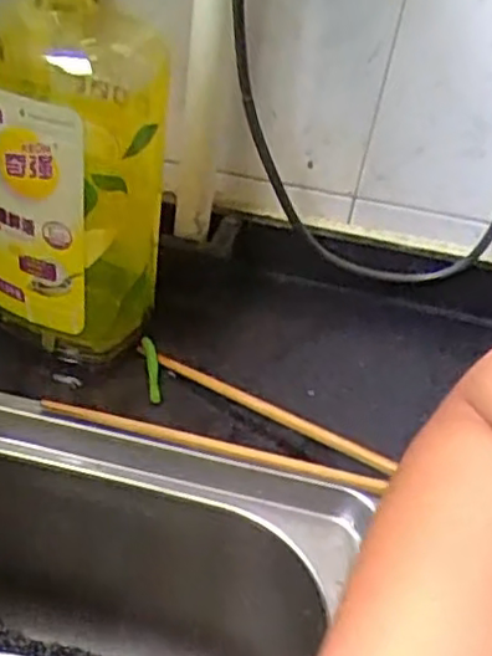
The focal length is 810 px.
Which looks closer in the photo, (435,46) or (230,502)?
(230,502)

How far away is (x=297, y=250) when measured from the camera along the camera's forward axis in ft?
2.004

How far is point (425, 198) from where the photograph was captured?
1.961ft

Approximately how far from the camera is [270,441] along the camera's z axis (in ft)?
1.631

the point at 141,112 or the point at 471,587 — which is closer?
the point at 471,587

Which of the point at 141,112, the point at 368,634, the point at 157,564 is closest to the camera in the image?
the point at 368,634

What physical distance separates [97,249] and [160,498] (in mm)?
154

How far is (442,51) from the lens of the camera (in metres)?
0.529

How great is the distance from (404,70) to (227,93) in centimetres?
13.0

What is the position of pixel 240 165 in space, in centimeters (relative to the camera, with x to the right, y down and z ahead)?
(-0.5, -12.3, 62.1)

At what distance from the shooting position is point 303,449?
49.3cm

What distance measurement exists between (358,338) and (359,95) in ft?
0.564

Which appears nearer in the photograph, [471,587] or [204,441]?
[471,587]

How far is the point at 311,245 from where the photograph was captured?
61.4 centimetres

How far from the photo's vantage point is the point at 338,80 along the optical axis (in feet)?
1.832

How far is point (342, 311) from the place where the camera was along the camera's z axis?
1.988 feet

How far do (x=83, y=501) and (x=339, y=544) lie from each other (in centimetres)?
15.7

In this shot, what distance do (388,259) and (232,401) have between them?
0.184m

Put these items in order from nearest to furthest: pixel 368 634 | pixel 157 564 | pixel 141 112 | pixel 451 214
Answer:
pixel 368 634, pixel 141 112, pixel 157 564, pixel 451 214

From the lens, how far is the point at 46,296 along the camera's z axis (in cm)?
49.4

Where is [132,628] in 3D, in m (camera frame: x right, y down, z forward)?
(-0.076, 0.202, 0.531)

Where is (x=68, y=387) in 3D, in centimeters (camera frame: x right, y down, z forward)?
(-11.5, 3.8, 51.7)

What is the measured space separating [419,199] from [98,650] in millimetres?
390
